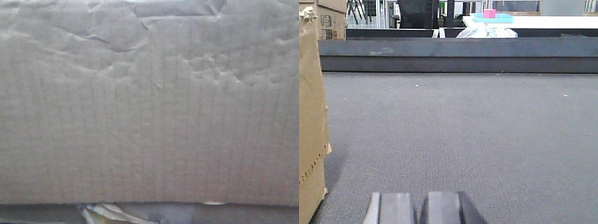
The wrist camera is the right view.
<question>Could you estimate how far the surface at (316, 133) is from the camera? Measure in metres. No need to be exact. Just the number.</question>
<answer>0.38</answer>
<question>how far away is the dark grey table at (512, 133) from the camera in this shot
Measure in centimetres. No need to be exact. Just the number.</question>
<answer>59</answer>
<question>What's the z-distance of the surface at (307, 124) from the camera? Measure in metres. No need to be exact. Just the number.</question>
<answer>0.33</answer>
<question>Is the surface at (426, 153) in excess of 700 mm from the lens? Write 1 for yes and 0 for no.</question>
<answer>0</answer>
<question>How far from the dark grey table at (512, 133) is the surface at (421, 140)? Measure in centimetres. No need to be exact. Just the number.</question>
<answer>15</answer>
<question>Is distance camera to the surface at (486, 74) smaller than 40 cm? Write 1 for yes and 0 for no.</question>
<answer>0</answer>
